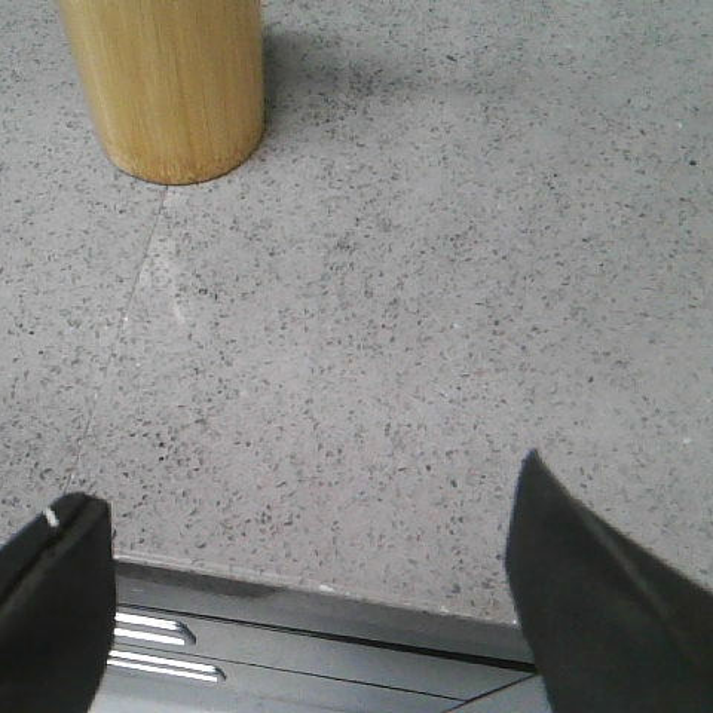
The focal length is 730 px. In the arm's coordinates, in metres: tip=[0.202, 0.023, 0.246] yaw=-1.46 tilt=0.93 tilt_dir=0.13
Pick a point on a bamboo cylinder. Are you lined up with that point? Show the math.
Bamboo cylinder: at (170, 67)
Where the gripper would land if lowered vertically: (321, 674)
Error right in the picture ≈ -0.051 m
Error up in the picture ≈ 0.204 m
Picture right, in the arm's axes = (cos(yaw), sin(yaw)) = (cos(-1.46), sin(-1.46)) = (0.111, -0.994)
Picture up, in the arm's axes = (-sin(yaw), cos(yaw)) = (0.994, 0.111)
Move = error right * picture right + error up * picture up = -0.051 * (0.111, -0.994) + 0.204 * (0.994, 0.111) = (0.197, 0.073) m
Goal = tip + move = (0.202, 0.023) + (0.197, 0.073) = (0.399, 0.096) m
Distance to move = sqrt(0.197^2 + 0.073^2) = 0.210 m
Lined up (within 0.02 m)? 0.210 >= 0.02, so no
